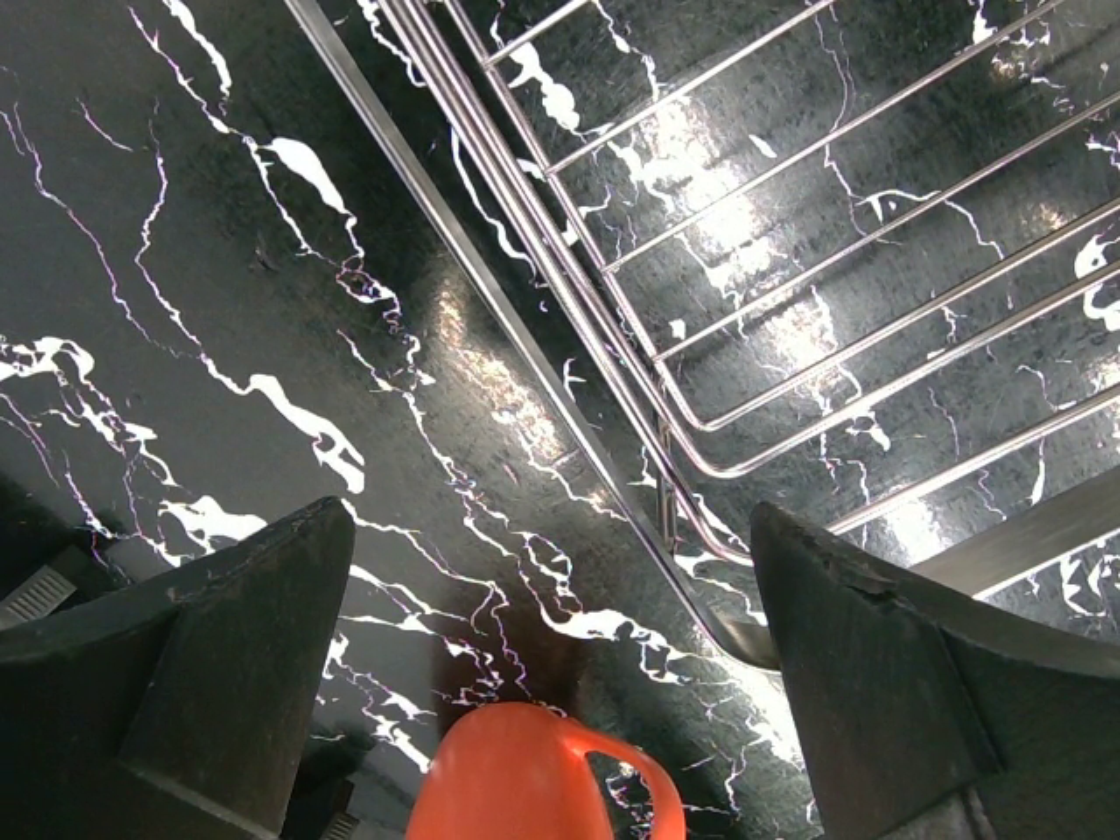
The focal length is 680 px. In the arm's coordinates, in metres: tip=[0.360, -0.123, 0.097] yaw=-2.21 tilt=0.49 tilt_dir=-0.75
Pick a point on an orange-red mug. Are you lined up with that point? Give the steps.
Orange-red mug: pixel (511, 777)
Going straight down, the gripper lands at: (542, 389)
Error right in the image ≈ -0.012 m
Error up in the image ≈ -0.132 m
Image right, in the arm's axes = (cos(yaw), sin(yaw)) = (cos(-2.21), sin(-2.21)) = (-0.597, -0.803)
Image up, in the arm's axes = (-sin(yaw), cos(yaw)) = (0.803, -0.597)
Move = error right × image right + error up × image up = -0.012 × (-0.597, -0.803) + (-0.132) × (0.803, -0.597) = (-0.099, 0.088) m
New position = tip + move = (0.360, -0.123) + (-0.099, 0.088) = (0.261, -0.035) m
Length of the move = √((-0.099)² + 0.088²) = 0.132 m
Lined up (within 0.02 m)? 0.132 ≥ 0.02, so no
